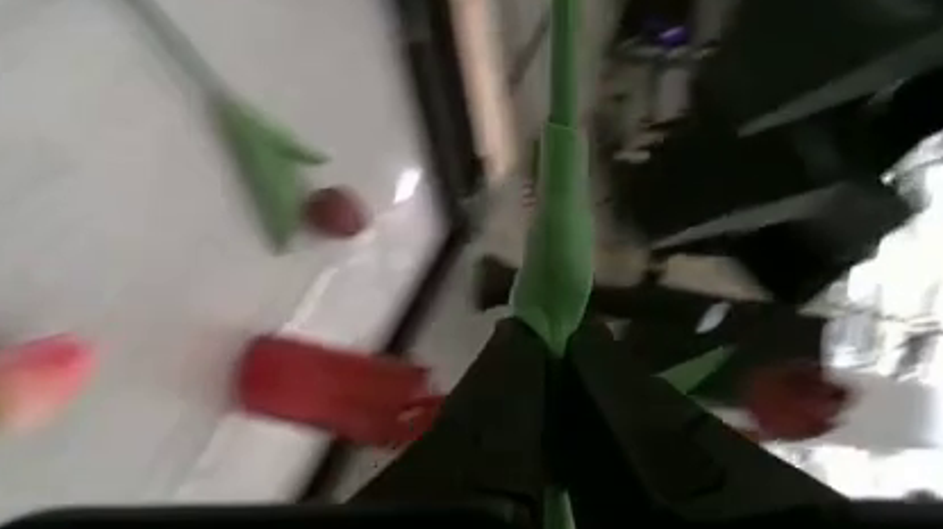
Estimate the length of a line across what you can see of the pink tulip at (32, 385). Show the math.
Real size ~ 3.0 cm
Edges: (23, 344), (40, 422)
Apparent size = sqrt((40 - 23)**2 + (422 - 344)**2) = 80 px
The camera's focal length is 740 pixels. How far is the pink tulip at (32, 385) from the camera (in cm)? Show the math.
Depth = focal length * real size / apparent size = 740 * 3.0 / 80 = 27.8 cm
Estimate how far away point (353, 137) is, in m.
0.536
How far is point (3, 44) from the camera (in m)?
0.282
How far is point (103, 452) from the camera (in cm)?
35.3
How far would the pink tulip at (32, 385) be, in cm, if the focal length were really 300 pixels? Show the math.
Depth = focal length * real size / apparent size = 300 * 3.0 / 80 = 11.2 cm
